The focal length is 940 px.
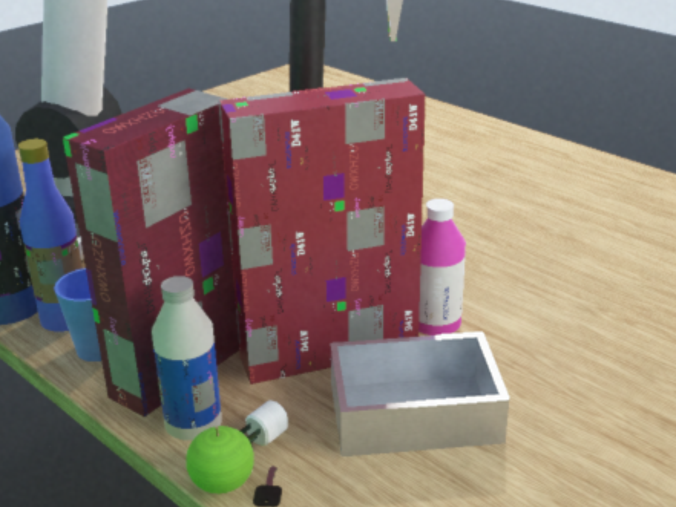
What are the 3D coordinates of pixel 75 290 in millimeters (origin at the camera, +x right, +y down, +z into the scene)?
(-302, 42, 1094)

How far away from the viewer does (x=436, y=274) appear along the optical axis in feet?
3.533

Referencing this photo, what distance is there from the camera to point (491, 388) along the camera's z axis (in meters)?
0.966

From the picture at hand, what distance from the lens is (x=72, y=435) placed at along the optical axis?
7.850 feet

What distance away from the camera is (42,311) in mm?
1135

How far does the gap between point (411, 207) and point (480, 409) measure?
22.5 centimetres

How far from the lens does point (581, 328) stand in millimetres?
1126

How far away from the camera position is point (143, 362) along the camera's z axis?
970 mm

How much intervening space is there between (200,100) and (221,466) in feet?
1.193

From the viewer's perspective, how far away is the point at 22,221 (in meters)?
1.082

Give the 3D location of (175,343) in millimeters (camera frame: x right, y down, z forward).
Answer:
(-156, 87, 906)

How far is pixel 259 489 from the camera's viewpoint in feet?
2.939

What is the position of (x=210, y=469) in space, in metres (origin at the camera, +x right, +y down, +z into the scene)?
(-0.116, 0.198, 0.864)

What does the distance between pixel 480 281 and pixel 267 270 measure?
0.358m

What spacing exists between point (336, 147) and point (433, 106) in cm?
88.3

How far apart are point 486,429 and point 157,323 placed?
34.2 centimetres

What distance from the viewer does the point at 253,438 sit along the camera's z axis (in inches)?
37.15

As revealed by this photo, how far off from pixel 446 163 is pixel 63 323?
2.292 ft
